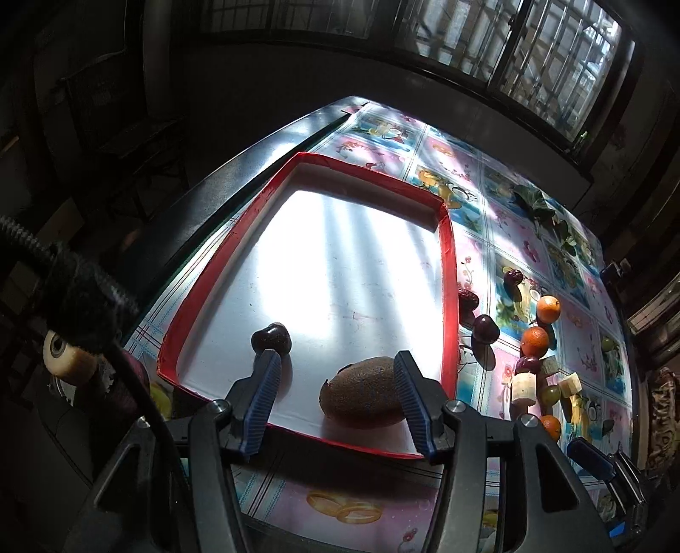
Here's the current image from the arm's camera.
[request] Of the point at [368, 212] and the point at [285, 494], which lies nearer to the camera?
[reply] The point at [285, 494]
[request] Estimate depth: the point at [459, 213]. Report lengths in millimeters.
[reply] Around 348mm
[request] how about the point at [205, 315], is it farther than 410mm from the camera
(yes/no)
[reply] No
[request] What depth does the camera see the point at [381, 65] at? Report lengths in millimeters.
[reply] Around 913mm
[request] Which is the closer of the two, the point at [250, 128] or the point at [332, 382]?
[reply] The point at [332, 382]
